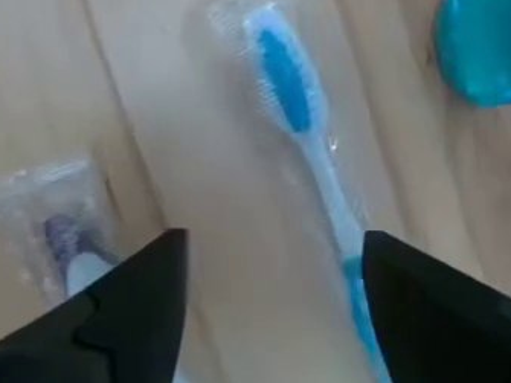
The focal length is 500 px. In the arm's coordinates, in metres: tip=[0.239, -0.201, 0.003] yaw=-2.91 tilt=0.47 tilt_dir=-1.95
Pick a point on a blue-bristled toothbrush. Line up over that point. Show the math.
Blue-bristled toothbrush: pixel (287, 78)
Going straight down, the gripper lands at: (255, 240)
Error right in the image ≈ 0.008 m
Error up in the image ≈ 0.041 m
Image right, in the arm's axes = (cos(yaw), sin(yaw)) = (cos(-2.91), sin(-2.91)) = (-0.973, -0.230)
Image up, in the arm's axes = (-sin(yaw), cos(yaw)) = (0.230, -0.973)
Move = error right · image right + error up · image up = 0.008 · (-0.973, -0.230) + 0.041 · (0.230, -0.973) = (0.002, -0.042) m
Target = tip + move = (0.239, -0.201) + (0.002, -0.042) = (0.241, -0.243) m
Length of the move = √(0.002² + (-0.042)²) = 0.042 m
Lined up to begin with (within 0.02 m)? 0.042 ≥ 0.02, so no
